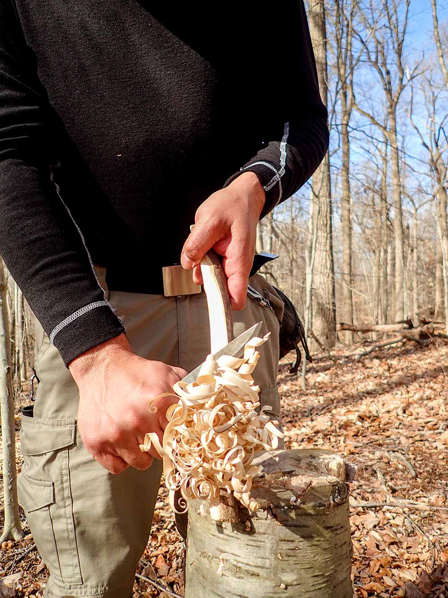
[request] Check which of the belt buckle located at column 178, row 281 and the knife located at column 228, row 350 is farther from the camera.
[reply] belt buckle
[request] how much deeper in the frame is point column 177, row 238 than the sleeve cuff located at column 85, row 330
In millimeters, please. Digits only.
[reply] 189
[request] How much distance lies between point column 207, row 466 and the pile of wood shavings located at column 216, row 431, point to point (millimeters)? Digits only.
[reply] 36
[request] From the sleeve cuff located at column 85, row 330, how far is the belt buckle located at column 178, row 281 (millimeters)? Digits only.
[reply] 206
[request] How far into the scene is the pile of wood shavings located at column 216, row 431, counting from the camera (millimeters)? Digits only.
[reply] 571
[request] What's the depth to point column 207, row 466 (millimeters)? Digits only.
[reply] 574
